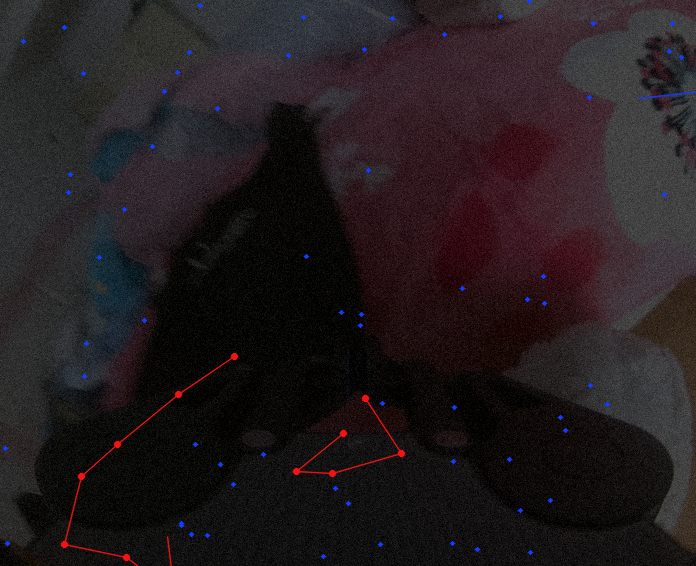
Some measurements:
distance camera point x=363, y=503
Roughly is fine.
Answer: 41 mm
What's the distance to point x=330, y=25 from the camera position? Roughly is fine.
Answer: 486 mm
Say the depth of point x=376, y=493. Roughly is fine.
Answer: 43 mm
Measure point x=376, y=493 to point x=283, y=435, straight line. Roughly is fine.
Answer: 23 mm
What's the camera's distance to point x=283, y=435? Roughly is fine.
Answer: 58 mm
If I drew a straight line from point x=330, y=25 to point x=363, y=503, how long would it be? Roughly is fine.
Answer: 675 mm
